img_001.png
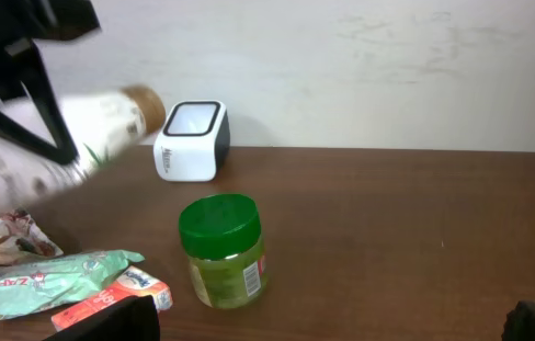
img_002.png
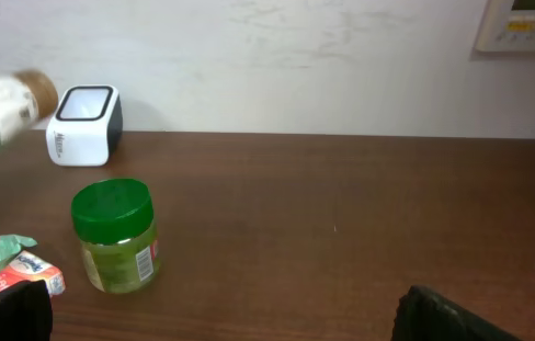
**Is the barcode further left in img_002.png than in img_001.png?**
Yes

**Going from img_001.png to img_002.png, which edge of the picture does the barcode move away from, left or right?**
Right

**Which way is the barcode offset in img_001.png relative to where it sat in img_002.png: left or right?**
Right

